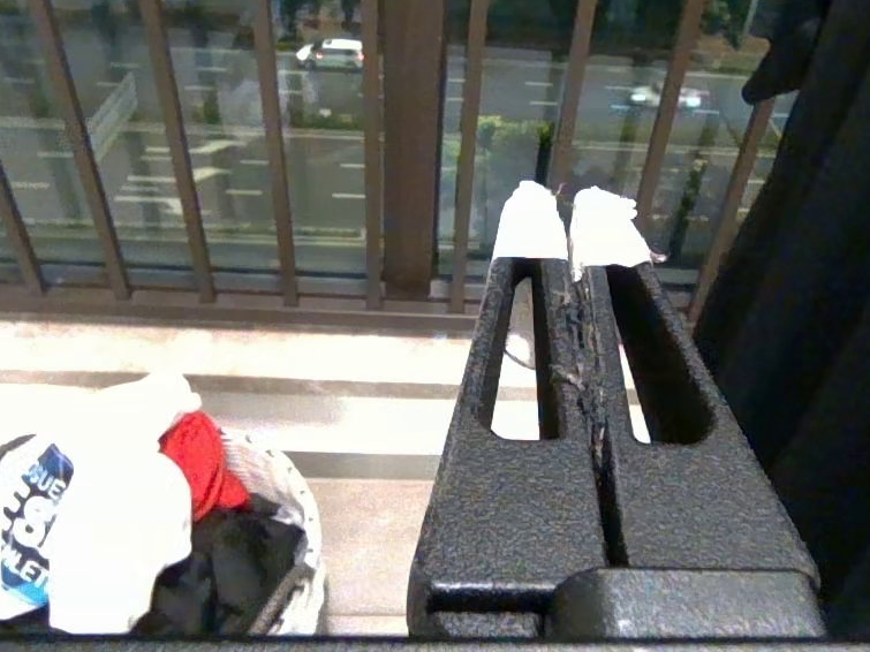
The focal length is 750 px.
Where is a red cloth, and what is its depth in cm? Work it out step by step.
Pixel: (193, 448)
Edge pixels: (181, 420), (220, 507)
Apparent size = √((220 - 181)² + (507 - 420)²) = 95 px
Physical size ≈ 11.0 cm
Distance = focal length · physical size / apparent size = 750 · 11.0 / 95 = 86.8 cm
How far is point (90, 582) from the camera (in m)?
0.724
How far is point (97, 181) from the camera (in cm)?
107.6
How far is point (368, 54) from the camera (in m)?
0.928
